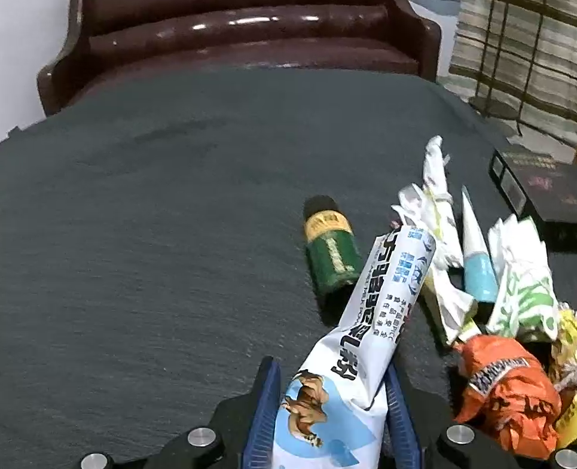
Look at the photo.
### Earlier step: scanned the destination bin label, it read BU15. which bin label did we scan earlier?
BU15

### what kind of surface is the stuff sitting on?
It's a dark, nearly black tabletop.

### If you measured straight from the point at 31,221 to the point at 35,424 with a ruler, what would you get in cm? Number only.
17.0

### Tell me the distance between the point at 45,344 and the point at 351,316. Measure in cm. Number only.
15.2

### How far is the point at 543,54 located from the white-and-blue sachet at 342,395 in cm? Number only.
212.1

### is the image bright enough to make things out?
Yes, the scene is well lit and objects are easy to see.

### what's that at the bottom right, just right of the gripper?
It's a crumpled orange wrapper or packet.

### Which is further off, the point at 65,380 or the white-and-blue sachet at 342,395?
point at 65,380

